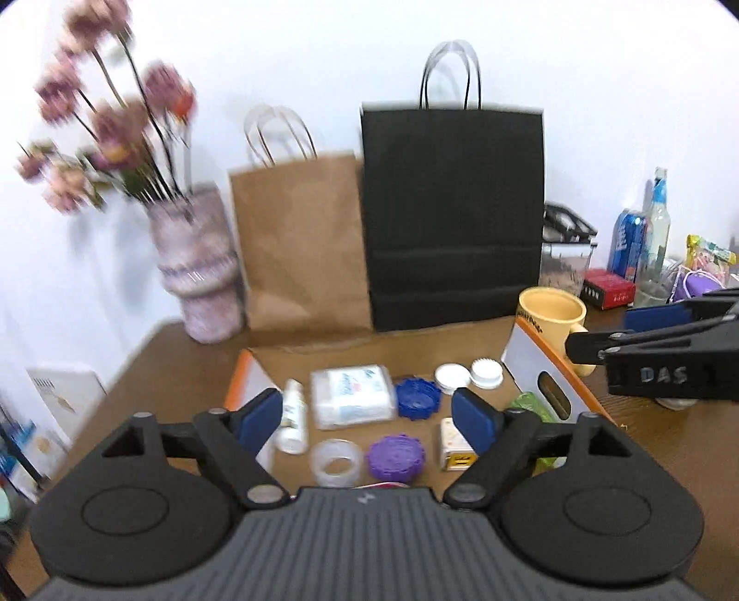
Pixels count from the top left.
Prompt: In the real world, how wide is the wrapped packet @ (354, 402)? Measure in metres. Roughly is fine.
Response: Approximately 0.08 m.

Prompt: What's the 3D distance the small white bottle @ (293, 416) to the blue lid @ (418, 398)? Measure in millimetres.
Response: Approximately 133 mm.

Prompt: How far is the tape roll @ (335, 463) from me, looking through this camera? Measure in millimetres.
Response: Approximately 301 mm.

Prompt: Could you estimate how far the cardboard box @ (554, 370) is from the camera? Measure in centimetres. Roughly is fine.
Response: Approximately 32 cm.

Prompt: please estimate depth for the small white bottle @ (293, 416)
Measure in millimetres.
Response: Approximately 337 mm.

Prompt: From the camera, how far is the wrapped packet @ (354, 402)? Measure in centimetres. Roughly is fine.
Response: Approximately 33 cm.

